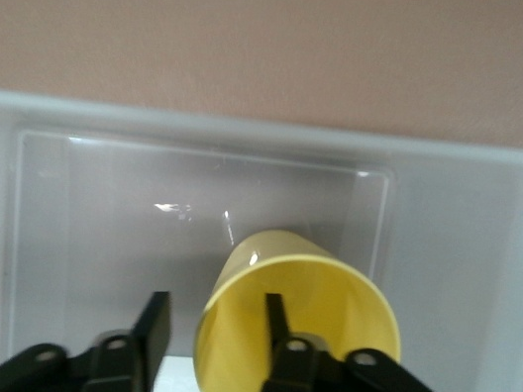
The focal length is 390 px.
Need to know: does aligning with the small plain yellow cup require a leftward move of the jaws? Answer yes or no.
No

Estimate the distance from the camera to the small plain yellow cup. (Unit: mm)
195 mm

